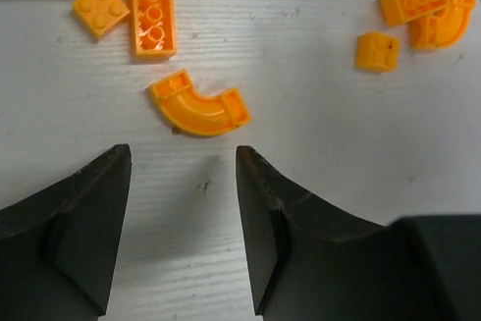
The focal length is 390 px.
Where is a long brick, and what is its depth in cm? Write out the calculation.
Pixel: (153, 13)
Endpoints: (130, 16), (174, 13)
Apparent size = √((174 − 130)² + (16 − 13)²) = 44 px
Real size ≈ 1.7 cm
Depth = focal length × real size ÷ apparent size = 390 × 1.7 ÷ 44 = 15.1 cm
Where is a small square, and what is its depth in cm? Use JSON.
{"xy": [100, 7], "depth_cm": 14.6}
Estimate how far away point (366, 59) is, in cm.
18.1
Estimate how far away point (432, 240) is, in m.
0.03
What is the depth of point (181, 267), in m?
0.16
